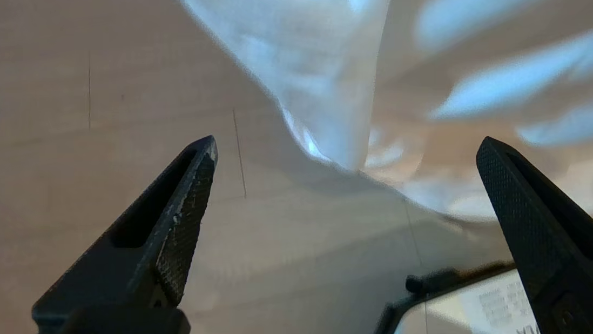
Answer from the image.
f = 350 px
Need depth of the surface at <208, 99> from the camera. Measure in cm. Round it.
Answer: Around 80 cm.
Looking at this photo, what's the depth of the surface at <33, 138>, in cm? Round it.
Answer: Around 78 cm.
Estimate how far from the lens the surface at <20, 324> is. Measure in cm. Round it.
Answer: Around 67 cm.
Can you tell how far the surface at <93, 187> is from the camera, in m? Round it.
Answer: Around 0.74 m.
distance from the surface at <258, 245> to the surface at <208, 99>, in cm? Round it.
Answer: Around 34 cm.
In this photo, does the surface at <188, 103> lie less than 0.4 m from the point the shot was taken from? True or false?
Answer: False.
